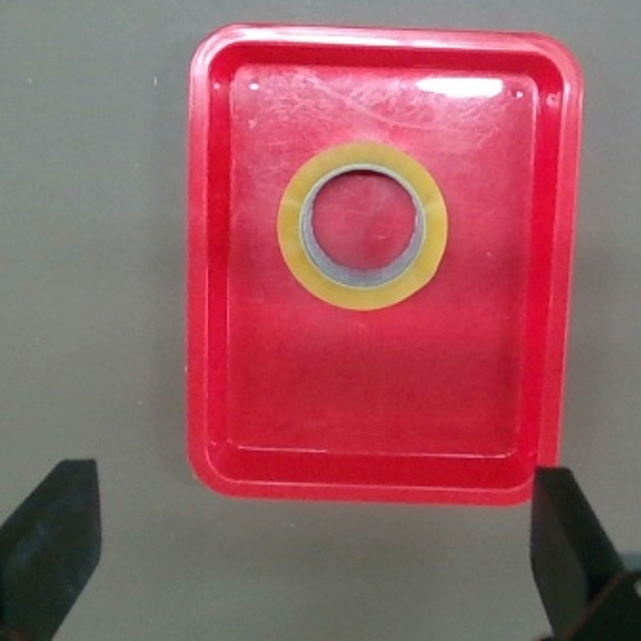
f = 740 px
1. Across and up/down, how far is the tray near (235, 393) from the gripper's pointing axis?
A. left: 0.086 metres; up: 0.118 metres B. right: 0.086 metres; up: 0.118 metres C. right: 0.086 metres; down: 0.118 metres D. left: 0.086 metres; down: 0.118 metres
D.
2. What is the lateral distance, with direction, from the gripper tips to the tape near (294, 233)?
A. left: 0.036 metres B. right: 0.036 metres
A.
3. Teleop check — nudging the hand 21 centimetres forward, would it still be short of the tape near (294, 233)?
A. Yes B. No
A.
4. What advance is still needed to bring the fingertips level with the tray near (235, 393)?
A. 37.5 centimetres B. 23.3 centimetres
A.
